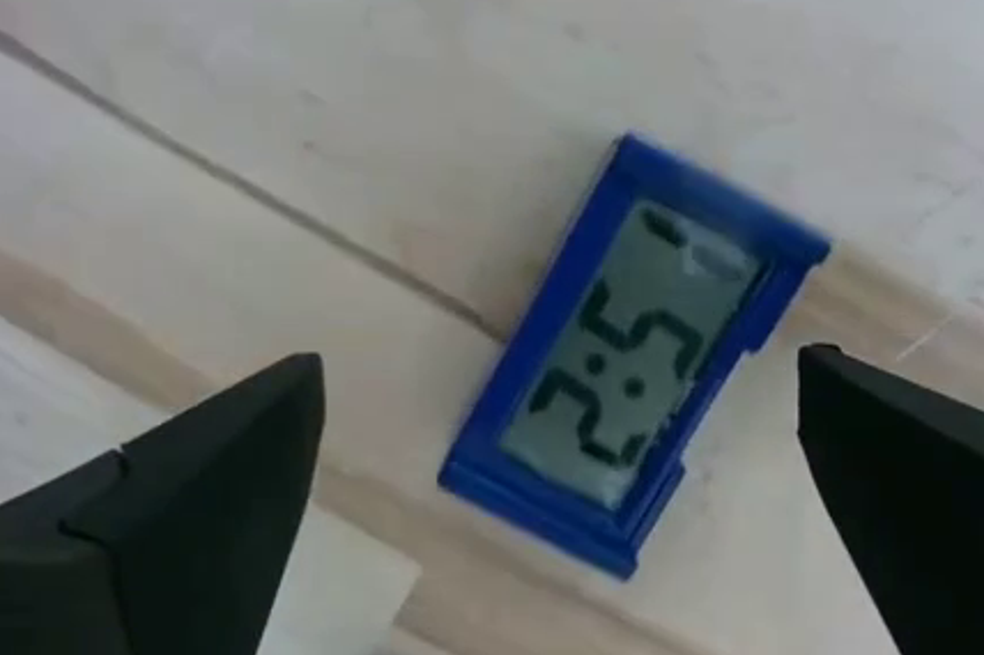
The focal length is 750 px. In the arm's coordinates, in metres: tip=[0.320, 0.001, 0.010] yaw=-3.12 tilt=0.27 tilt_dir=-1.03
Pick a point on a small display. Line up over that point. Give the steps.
Small display: pixel (615, 375)
Spot straight below the gripper: (581, 364)
Error right in the image ≈ 0.006 m
Error up in the image ≈ -0.002 m
Image right, in the arm's axes = (cos(yaw), sin(yaw)) = (cos(-3.12), sin(-3.12)) = (-1.000, -0.022)
Image up, in the arm's axes = (-sin(yaw), cos(yaw)) = (0.022, -1.000)
Move = error right × image right + error up × image up = 0.006 × (-1.000, -0.022) + (-0.002) × (0.022, -1.000) = (-0.006, 0.002) m
Target = tip + move = (0.320, 0.001) + (-0.006, 0.002) = (0.314, 0.003) m
Length of the move = √((-0.006)² + 0.002²) = 0.006 m
Lined up before moving (within 0.02 m)? 0.006 < 0.02, so yes
